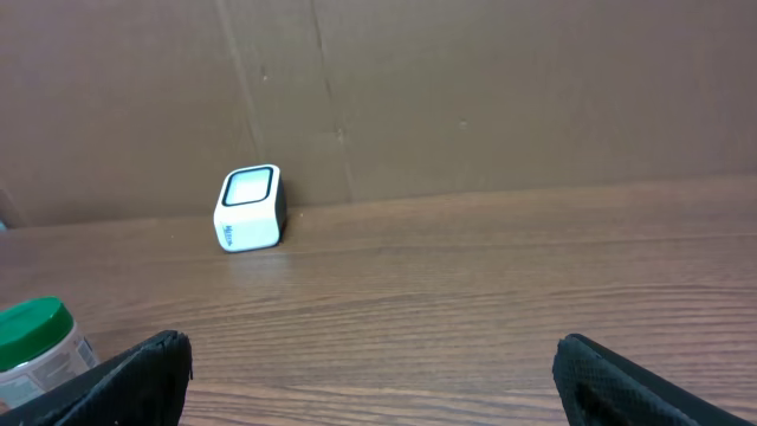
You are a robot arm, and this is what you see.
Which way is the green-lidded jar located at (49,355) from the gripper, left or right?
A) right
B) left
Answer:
B
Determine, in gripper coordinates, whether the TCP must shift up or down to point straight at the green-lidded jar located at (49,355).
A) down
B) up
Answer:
A
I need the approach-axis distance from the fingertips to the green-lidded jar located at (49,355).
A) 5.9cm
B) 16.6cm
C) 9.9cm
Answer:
B
